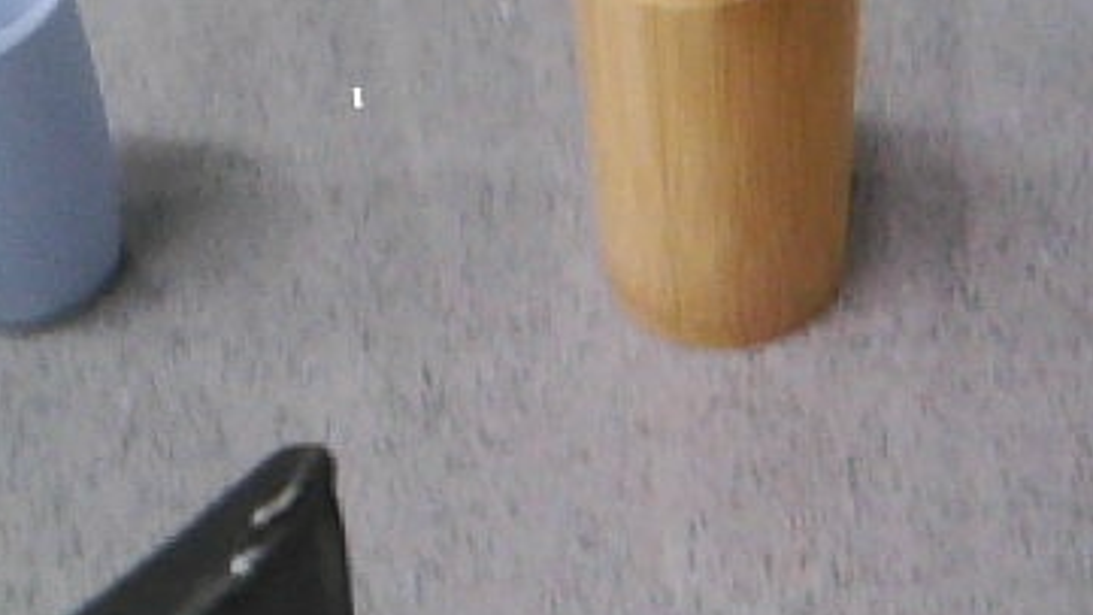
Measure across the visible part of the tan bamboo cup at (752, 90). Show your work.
Physical span ≈ 7.4 cm
Edges: (585, 90), (852, 90)
Apparent span = 852 - 585 = 267 px
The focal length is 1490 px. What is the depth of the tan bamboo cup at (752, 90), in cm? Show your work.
Depth = focal length × physical span / apparent span = 1490 × 7.4 / 267 = 41.3 cm
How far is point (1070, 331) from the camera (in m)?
0.460
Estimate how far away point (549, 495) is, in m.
0.414
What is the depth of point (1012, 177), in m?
0.516
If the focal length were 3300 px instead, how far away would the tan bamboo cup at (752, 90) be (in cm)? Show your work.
Depth = focal length × physical span / apparent span = 3300 × 7.4 / 267 = 91.5 cm
